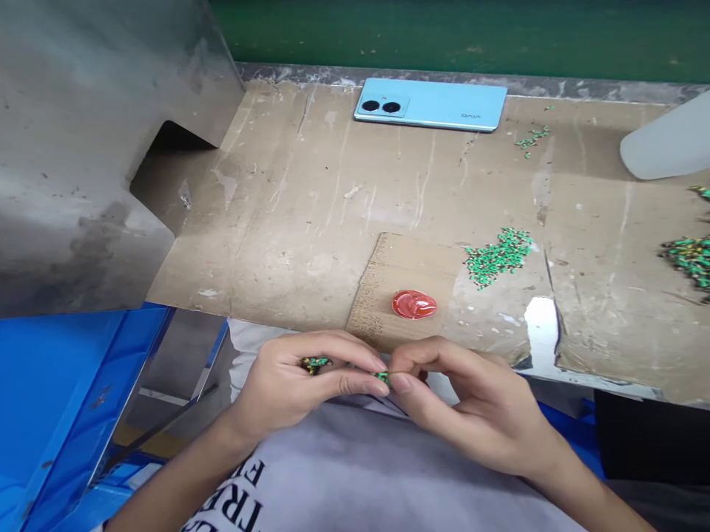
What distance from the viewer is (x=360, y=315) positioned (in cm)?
24.4

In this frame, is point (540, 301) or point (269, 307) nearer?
point (269, 307)

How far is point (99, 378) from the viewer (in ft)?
1.058

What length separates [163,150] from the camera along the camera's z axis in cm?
26.7

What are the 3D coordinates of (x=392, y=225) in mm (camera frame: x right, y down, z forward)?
(39, -60, 270)

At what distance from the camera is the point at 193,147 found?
0.885 ft

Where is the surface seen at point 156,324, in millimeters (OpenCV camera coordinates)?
(-413, 162, 417)

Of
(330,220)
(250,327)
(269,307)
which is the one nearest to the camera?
(269,307)

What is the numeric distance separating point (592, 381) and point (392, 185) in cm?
32.0

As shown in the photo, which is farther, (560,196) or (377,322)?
(560,196)

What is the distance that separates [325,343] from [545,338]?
0.230 meters

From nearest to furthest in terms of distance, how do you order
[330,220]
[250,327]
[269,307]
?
[269,307] → [330,220] → [250,327]

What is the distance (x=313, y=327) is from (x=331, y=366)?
0.067 m

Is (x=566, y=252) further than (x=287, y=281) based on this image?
Yes

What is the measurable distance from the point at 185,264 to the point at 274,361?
0.192 m

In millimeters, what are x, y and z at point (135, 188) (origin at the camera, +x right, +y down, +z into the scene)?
(-282, -133, 256)

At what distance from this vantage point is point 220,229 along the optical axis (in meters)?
0.253

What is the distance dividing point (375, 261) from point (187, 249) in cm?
22.1

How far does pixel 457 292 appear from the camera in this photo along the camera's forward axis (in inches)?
10.19

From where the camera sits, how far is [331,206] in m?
0.269

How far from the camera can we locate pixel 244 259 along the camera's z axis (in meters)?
0.249

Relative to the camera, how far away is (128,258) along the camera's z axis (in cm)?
19.6

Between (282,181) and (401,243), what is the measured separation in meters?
0.171
